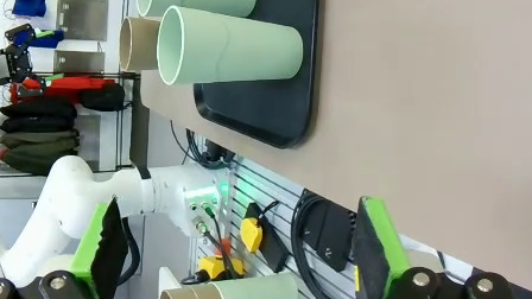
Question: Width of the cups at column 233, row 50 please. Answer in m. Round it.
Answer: About 0.07 m

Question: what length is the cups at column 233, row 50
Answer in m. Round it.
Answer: About 0.17 m

